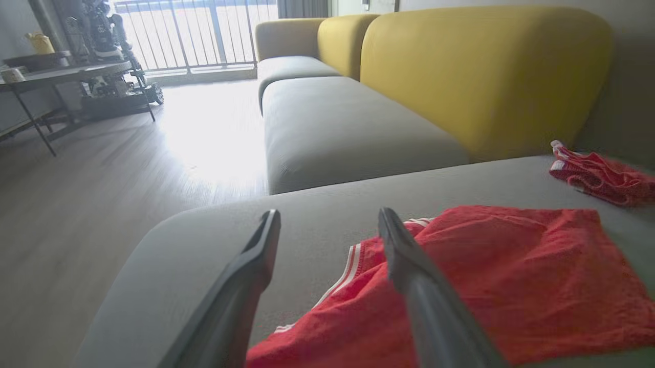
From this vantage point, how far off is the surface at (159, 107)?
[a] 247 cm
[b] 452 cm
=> a
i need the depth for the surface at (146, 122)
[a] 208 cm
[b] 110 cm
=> a
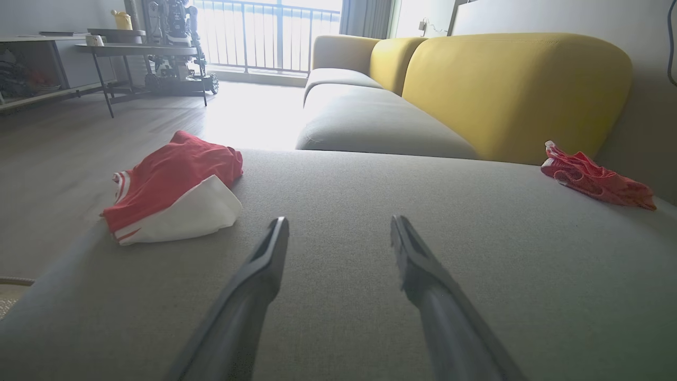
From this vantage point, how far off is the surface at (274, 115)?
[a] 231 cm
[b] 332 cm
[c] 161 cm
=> a
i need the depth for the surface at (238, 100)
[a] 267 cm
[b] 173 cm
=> a
